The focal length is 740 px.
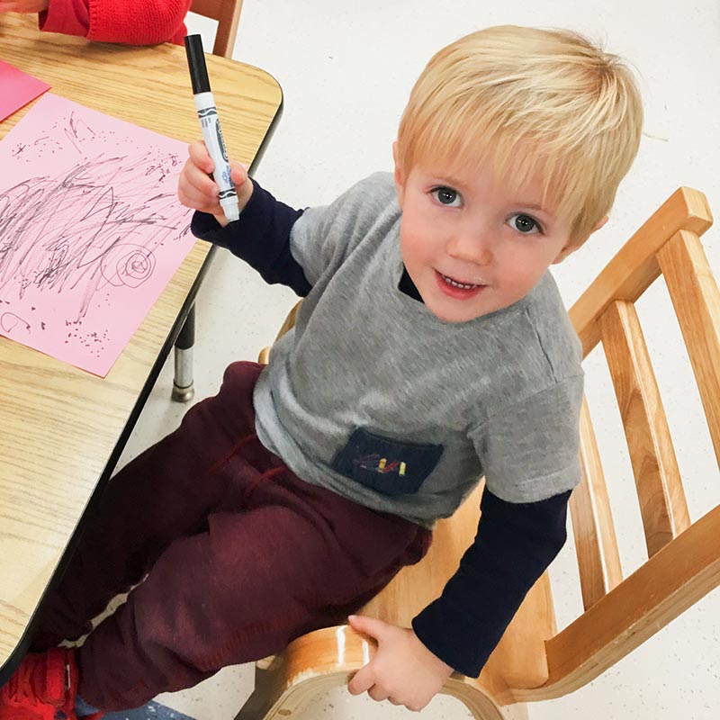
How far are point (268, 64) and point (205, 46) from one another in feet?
0.60

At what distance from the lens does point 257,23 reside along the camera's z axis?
1.97 meters

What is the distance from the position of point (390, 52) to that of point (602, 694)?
5.34ft

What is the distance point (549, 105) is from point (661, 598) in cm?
38

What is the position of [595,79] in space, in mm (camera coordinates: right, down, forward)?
(166, -198, 521)

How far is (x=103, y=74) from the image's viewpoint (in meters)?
0.81

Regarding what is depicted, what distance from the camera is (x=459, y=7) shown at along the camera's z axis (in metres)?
2.18

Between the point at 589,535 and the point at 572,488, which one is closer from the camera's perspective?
the point at 572,488

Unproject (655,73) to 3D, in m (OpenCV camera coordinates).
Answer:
(0.85, -0.82, 2.12)

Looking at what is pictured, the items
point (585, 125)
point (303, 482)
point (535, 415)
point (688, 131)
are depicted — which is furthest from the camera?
point (688, 131)

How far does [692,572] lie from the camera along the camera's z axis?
56 centimetres

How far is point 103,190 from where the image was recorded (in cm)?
70

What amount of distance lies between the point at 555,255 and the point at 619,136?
0.31 ft

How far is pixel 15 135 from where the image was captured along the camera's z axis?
0.73 metres

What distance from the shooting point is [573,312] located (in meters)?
0.86

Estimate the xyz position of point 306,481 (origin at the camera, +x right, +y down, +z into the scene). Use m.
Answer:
(-0.05, 0.12, 0.73)

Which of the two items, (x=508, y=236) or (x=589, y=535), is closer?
(x=508, y=236)

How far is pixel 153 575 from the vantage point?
2.31 ft

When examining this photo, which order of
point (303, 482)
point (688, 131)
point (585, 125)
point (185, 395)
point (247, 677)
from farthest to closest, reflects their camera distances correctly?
point (688, 131), point (185, 395), point (247, 677), point (303, 482), point (585, 125)

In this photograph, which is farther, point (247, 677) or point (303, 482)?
point (247, 677)

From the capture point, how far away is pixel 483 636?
25.2 inches

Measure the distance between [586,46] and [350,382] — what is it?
0.35 meters

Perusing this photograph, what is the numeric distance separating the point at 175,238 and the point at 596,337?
47 centimetres
